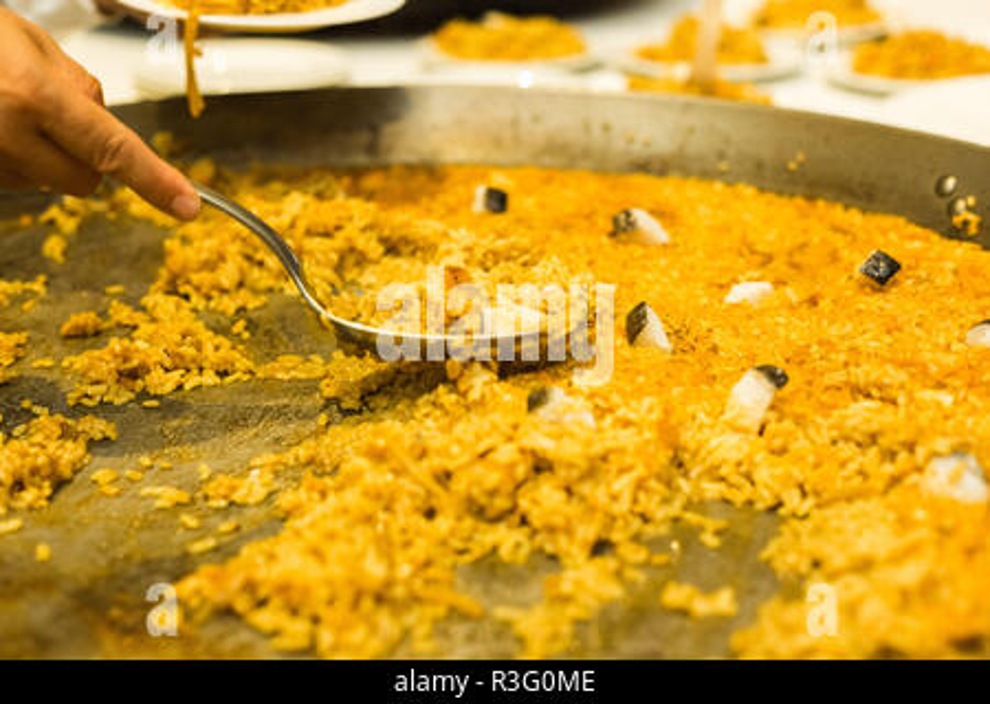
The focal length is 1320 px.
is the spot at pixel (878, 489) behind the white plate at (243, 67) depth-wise No
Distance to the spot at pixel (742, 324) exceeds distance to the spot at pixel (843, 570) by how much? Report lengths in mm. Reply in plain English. Depth difference is 186 millimetres.
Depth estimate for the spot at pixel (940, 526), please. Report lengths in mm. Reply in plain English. Somewhere near 665 millimetres.
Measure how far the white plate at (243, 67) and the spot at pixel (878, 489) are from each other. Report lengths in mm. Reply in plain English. About 820 millimetres, straight-line.
